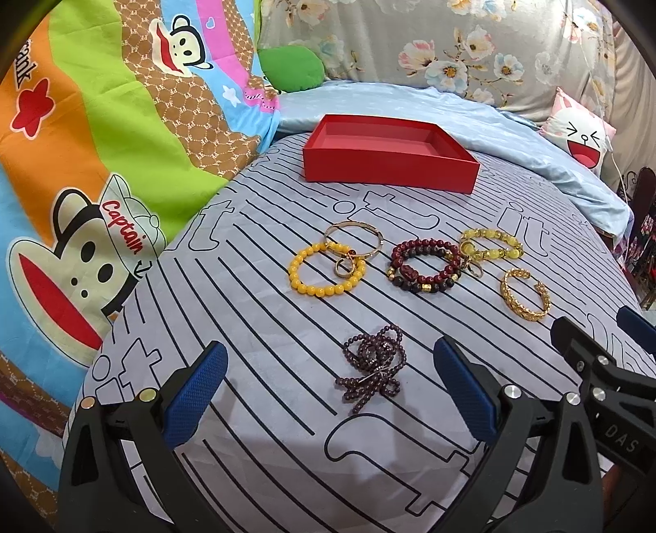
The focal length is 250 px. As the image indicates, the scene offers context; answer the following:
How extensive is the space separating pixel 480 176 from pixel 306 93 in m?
0.784

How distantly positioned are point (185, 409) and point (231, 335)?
0.103 m

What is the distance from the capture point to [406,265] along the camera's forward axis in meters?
0.203

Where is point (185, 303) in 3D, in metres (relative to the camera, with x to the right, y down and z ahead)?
(-0.121, 0.032, 0.188)

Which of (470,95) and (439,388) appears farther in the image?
(470,95)

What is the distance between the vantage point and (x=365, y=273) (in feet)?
0.698

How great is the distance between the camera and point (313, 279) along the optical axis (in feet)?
0.685

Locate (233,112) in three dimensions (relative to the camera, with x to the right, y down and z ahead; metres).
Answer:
(-0.201, -0.328, 0.438)

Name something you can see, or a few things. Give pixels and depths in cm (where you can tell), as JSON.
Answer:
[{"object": "thin gold bangle", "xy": [353, 240]}, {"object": "gold open cuff", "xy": [524, 293], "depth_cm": 18.7}, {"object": "purple bead strand", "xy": [371, 364]}, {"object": "dark red bead bracelet", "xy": [422, 267]}, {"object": "empty red box", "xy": [390, 153], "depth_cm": 28.7}, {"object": "pale yellow stone bracelet", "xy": [492, 243]}]

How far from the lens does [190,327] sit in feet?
0.564

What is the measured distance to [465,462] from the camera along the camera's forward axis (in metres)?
0.098

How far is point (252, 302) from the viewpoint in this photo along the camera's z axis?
0.192 meters

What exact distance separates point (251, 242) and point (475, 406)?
0.746 feet

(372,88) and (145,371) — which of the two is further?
(372,88)

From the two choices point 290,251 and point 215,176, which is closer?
point 290,251

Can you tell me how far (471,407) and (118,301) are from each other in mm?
348

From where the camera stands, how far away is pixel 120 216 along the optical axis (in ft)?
0.744

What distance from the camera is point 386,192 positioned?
0.308m
